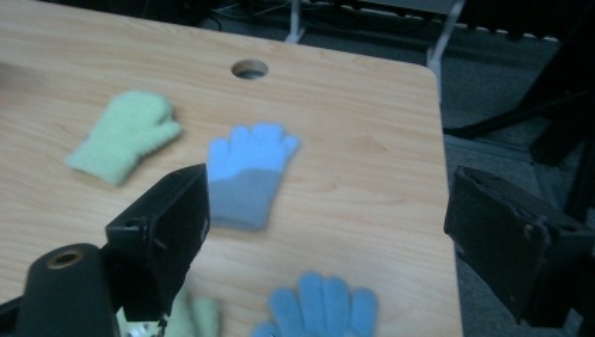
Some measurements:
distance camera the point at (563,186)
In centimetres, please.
Estimated at 107.5 centimetres.
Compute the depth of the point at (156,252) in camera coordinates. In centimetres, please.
6.4 centimetres from the camera.
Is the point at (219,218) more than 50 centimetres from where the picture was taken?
no
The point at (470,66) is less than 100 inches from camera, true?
yes
